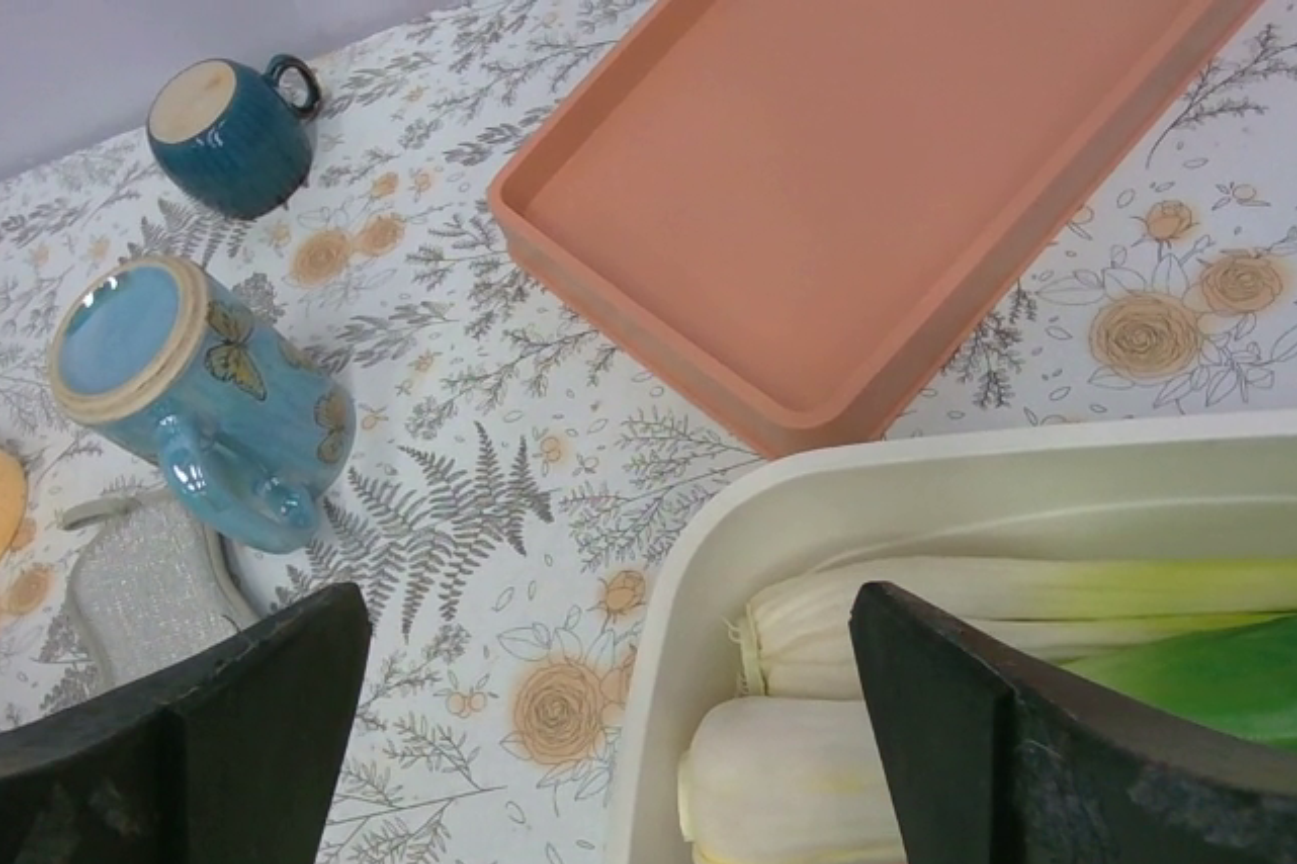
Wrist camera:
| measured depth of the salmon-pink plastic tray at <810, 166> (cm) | 41.1 |
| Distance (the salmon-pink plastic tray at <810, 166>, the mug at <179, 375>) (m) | 0.295 |
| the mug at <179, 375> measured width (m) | 0.080 |
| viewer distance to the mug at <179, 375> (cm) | 35.5 |
